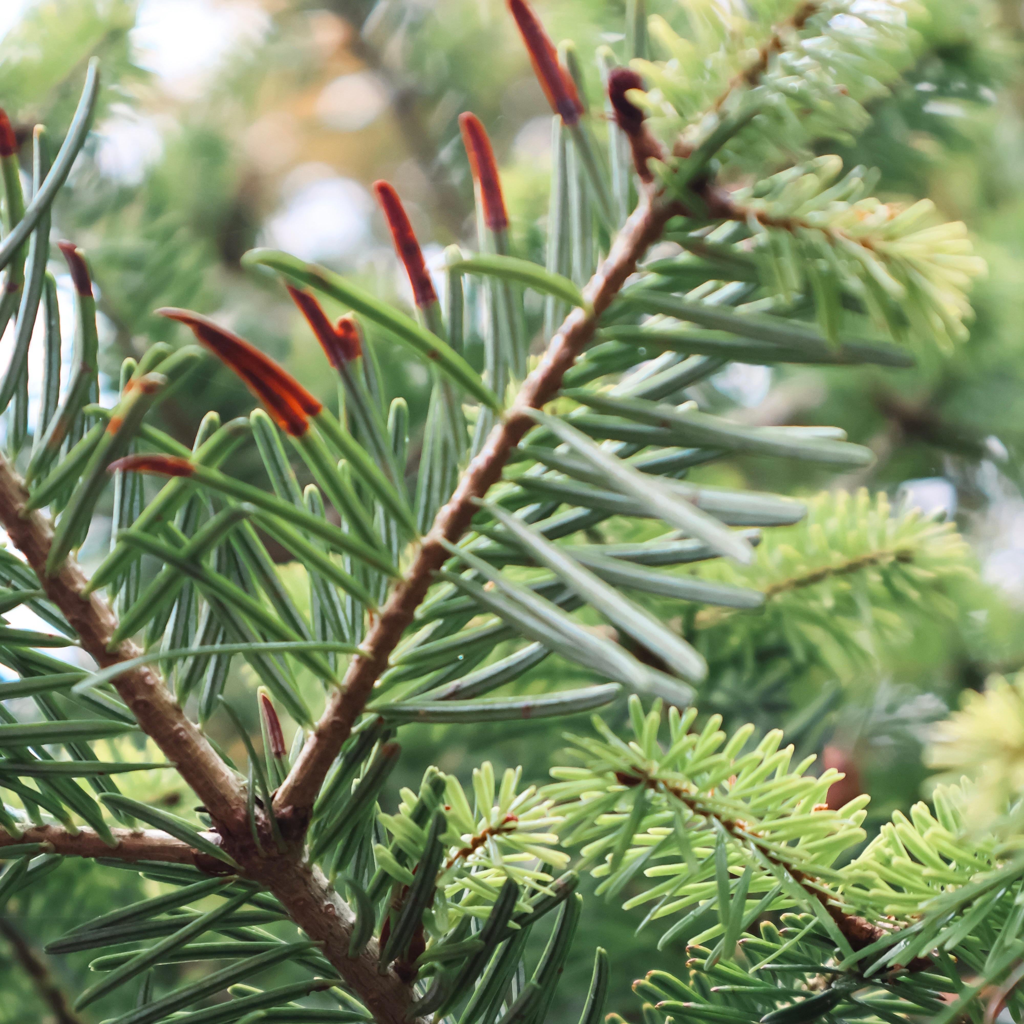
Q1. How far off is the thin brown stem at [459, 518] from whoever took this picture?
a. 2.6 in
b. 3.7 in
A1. a.

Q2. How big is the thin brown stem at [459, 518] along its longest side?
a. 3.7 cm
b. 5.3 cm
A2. a.

